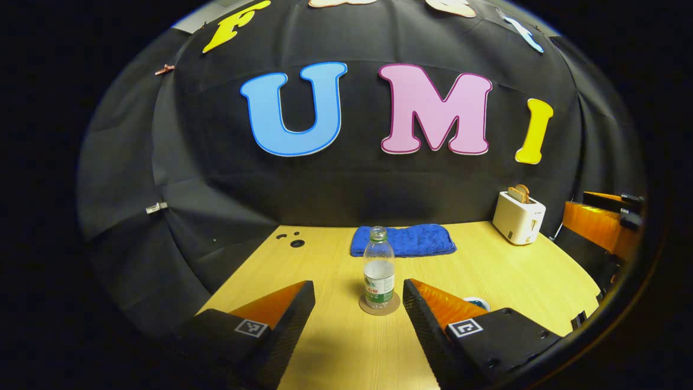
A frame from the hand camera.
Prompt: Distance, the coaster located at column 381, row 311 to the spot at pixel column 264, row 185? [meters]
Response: 0.568 meters.

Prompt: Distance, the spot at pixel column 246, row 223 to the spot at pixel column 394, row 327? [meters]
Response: 0.696 meters.

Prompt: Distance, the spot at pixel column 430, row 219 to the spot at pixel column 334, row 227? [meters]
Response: 0.372 meters.

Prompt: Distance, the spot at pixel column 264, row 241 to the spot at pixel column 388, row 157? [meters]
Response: 0.618 meters.

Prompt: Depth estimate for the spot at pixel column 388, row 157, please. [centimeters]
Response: 54.4 centimeters.

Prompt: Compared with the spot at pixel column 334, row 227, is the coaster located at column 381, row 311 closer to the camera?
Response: Yes.

